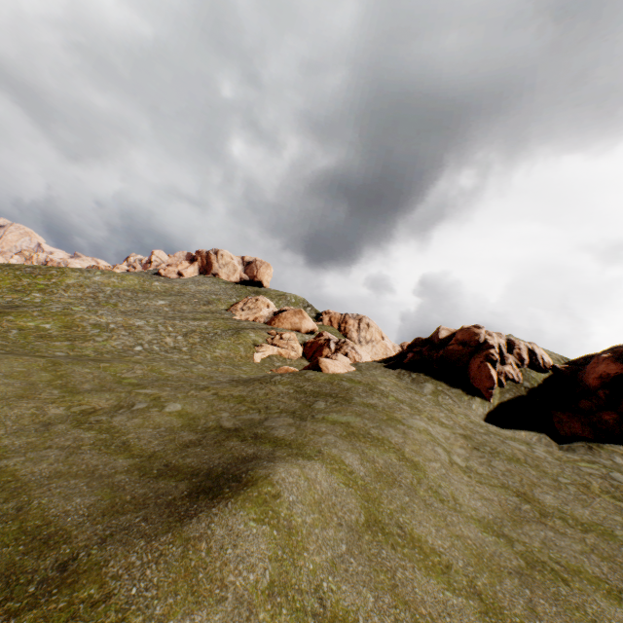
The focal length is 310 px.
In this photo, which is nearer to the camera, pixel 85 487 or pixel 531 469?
pixel 85 487

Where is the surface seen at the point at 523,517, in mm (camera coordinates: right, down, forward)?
(6797, 6609, 10000)

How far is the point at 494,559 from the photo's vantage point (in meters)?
7.84

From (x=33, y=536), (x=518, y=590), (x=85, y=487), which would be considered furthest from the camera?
(x=85, y=487)

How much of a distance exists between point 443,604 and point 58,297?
6603 cm

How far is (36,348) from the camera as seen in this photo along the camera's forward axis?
2505 centimetres

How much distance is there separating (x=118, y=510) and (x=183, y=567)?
2.69m

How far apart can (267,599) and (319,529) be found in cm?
197

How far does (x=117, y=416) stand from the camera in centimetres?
1390

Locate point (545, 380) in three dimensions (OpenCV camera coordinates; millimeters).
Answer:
(17732, 5198, 23594)

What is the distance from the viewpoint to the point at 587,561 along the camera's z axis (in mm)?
8336

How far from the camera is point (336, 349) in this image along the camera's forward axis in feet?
152

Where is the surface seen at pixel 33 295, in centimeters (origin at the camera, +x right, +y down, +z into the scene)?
(-4561, -264, 5112)

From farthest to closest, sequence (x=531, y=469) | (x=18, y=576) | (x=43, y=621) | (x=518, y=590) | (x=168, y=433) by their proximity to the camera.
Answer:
(x=531, y=469) > (x=168, y=433) > (x=518, y=590) > (x=18, y=576) > (x=43, y=621)

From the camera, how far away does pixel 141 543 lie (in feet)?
18.1

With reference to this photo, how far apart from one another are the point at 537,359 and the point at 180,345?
35588 mm

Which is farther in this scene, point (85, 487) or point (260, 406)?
point (260, 406)

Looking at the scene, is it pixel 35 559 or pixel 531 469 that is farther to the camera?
pixel 531 469

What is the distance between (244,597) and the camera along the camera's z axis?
498cm

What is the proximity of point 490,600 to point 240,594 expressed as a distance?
17.4ft

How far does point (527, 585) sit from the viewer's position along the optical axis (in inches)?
280

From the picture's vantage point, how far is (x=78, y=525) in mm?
6320

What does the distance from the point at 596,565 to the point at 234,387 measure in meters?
16.8
